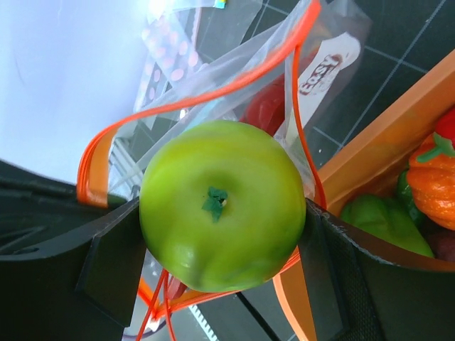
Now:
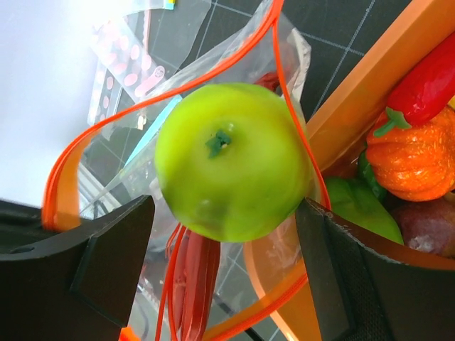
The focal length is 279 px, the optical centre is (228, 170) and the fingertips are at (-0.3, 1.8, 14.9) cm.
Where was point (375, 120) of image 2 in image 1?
[421, 142]
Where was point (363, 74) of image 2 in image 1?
[412, 102]
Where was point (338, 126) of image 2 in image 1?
[379, 148]
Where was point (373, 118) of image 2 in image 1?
[419, 140]
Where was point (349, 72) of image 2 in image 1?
[398, 96]
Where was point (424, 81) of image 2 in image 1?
out of view
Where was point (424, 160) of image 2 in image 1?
out of view
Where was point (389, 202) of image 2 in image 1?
[427, 228]
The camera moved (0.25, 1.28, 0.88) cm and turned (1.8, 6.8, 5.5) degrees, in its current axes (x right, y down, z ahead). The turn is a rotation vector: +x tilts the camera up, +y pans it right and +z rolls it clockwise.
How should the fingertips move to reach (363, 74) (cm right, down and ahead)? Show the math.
Same point in image 1: (412, 102)
Lens distortion: small
With the camera's turn undone = (412, 102) rotated by (-1.8, -6.8, -5.5) degrees = (360, 101)
Shift in y = 101 − 74 = 27 px
Pixels from centre = 101 − 170 = -69 px
Depth = (focal length × move down − pixels from centre × move ahead) / shift = (279 × 1.28 − (-69) × 0.88) / 27 = (357.12 − (-60.72)) / 27 = 417.84 / 27 = 15.5 cm
Right of the camera = (x − centre x) × depth / focal length = (363 − 228) × 15.5 / 279 = 7.5 cm
Down from the camera = (y − centre y) × depth / focal length = (74 − 170) × 15.5 / 279 = -5.3 cm
Offset = (right, down, depth) − fingertips = (7.5, -5.3, 15.5) − (-0.3, 1.8, 14.9) = (7.8, -7.1, 0.6) cm
Between the fingers? no
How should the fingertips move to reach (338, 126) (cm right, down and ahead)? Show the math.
Same point in image 1: (379, 148)
Lens distortion: small
With the camera's turn undone = (379, 148) rotated by (-1.8, -6.8, -5.5) degrees = (336, 146)
Shift in y = 146 − 126 = 20 px
Pixels from centre = 146 − 170 = -24 px
Depth = (focal length × move down − pixels from centre × move ahead) / shift = (279 × 1.28 − (-24) × 0.88) / 20 = (357.12 − (-21.12)) / 20 = 378.24 / 20 = 18.9 cm
Right of the camera = (x − centre x) × depth / focal length = (338 − 228) × 18.9 / 279 = 7.5 cm
Down from the camera = (y − centre y) × depth / focal length = (126 − 170) × 18.9 / 279 = -3.0 cm
Offset = (right, down, depth) − fingertips = (7.5, -3.0, 18.9) − (-0.3, 1.8, 14.9) = (7.8, -4.8, 4.0) cm
Between the fingers? no
